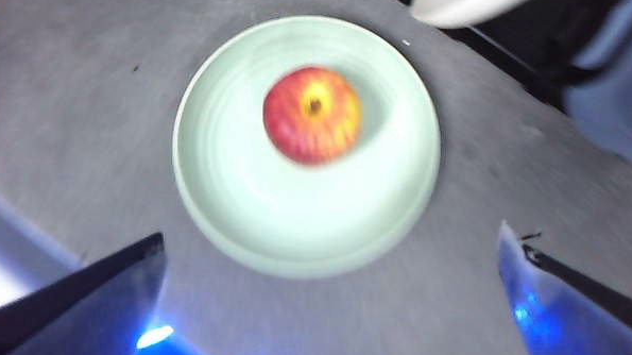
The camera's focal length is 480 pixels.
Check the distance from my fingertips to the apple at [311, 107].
19 centimeters from the fingertips.
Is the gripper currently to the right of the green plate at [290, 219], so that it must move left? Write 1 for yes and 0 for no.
1
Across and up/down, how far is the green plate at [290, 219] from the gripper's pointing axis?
Go 4 centimeters to the left and 11 centimeters down.
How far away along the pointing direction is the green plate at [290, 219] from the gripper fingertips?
I'd say 22 centimeters.
